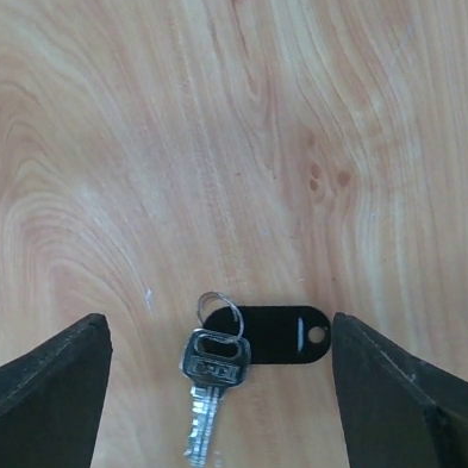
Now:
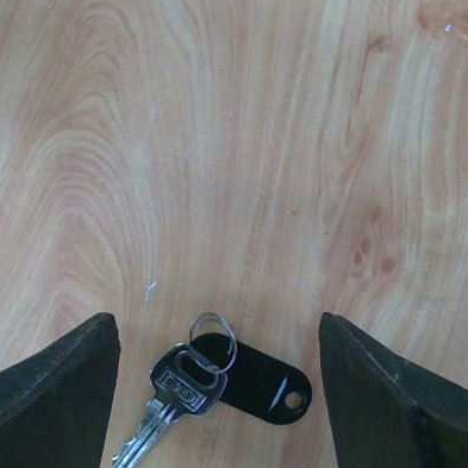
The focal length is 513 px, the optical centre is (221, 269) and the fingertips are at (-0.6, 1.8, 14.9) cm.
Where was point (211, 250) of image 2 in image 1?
[183, 240]
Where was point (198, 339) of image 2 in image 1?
[208, 319]
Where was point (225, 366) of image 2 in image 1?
[239, 332]
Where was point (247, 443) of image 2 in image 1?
[295, 391]
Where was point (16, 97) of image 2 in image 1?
out of view
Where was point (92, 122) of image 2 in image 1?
[35, 183]
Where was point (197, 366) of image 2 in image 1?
[217, 343]
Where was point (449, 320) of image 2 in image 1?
[424, 200]
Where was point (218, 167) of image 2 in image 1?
[155, 168]
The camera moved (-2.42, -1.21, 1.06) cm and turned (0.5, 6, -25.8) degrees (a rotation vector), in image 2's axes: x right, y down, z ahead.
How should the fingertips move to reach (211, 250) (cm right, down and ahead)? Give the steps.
In image 1: (183, 240)
Lens distortion: small
Corrected for the turn = (183, 240) rotated by (-0.5, -6, 25.8) degrees = (146, 218)
Parallax in x = 146 - 211 = -65 px
Pixels from centre = 146 - 221 = -75 px
Depth = (focal length × move right - pixels from centre × move ahead) / parallax = (513 × (-2.42) - (-75) × 1.06) / (-65) = (-1241.46 - (-79.5)) / (-65) = -1161.96 / (-65) = 17.9 cm
Right of the camera = (x - centre x) × depth / focal length = (211 - 221) × 17.9 / 513 = -0.3 cm
Down from the camera = (y - centre y) × depth / focal length = (250 - 269) × 17.9 / 513 = -0.7 cm
Offset = (right, down, depth) - fingertips = (-0.3, -0.7, 17.9) - (-0.6, 1.8, 14.9) = (0.3, -2.5, 3.0) cm
Between the fingers? no
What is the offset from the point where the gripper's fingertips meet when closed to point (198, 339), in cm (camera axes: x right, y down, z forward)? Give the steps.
In image 1: (208, 319)
Lens distortion: small
Corrected for the turn = (208, 319) rotated by (-0.5, -6, 25.8) degrees = (134, 301)
Parallax in x = 134 - 198 = -64 px
Pixels from centre = 134 - 221 = -87 px
Depth = (focal length × move right - pixels from centre × move ahead) / parallax = (513 × (-2.42) - (-87) × 1.06) / (-64) = (-1241.46 - (-92.22)) / (-64) = -1149.24 / (-64) = 18.0 cm
Right of the camera = (x - centre x) × depth / focal length = (198 - 221) × 18.0 / 513 = -0.8 cm
Down from the camera = (y - centre y) × depth / focal length = (339 - 269) × 18.0 / 513 = 2.5 cm
Offset = (right, down, depth) - fingertips = (-0.8, 2.5, 18.0) - (-0.6, 1.8, 14.9) = (-0.2, 0.7, 3.1) cm
Between the fingers? no
